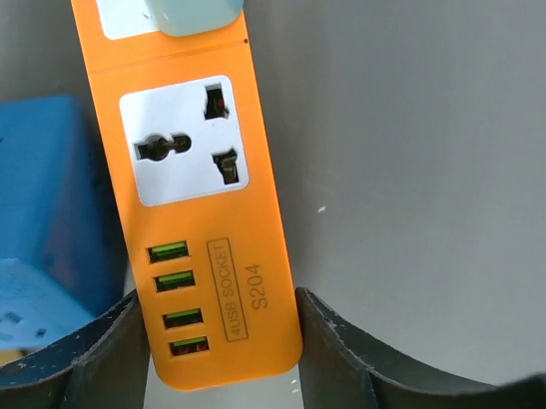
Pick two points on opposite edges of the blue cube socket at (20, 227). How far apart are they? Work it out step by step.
Real span: about 7.9 cm
Edges: (20, 101), (20, 347)
Span in the image = 347 - 101 = 246 px
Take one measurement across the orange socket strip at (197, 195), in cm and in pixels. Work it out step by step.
Real span: about 10.9 cm
Edges: (163, 34), (237, 381)
Span in the image = sqrt((237 - 163)^2 + (381 - 34)^2) = 355 px
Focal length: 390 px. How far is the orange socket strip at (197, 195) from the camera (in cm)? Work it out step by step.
Depth = focal length * real span / span in the image = 390 * 10.9 / 355 = 12.0 cm
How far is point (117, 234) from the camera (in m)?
0.145
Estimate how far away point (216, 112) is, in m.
0.118
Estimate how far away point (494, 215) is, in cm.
16.1
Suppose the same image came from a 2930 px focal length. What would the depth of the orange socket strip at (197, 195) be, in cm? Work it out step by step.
Depth = focal length * real span / span in the image = 2930 * 10.9 / 355 = 90.0 cm
